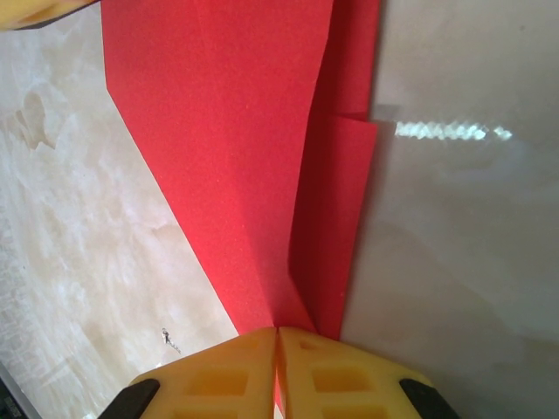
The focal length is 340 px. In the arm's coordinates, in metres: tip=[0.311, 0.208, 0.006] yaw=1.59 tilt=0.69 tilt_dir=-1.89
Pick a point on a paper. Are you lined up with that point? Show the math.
Paper: at (237, 131)
Where the gripper would land if it went straight down: (282, 342)
Offset right in the image ≈ -0.010 m
Offset up in the image ≈ 0.056 m
Image right, in the arm's axes = (cos(yaw), sin(yaw)) = (cos(1.59), sin(1.59)) = (-0.019, 1.000)
Image up, in the arm's axes = (-sin(yaw), cos(yaw)) = (-1.000, -0.019)
Move = offset right × image right + offset up × image up = -0.010 × (-0.019, 1.000) + 0.056 × (-1.000, -0.019) = (-0.056, -0.011) m
Target = tip + move = (0.311, 0.208) + (-0.056, -0.011) = (0.255, 0.197) m
Distance to move = √((-0.056)² + (-0.011)²) = 0.057 m
Lined up (within 0.02 m)? 0.057 ≥ 0.02, so no
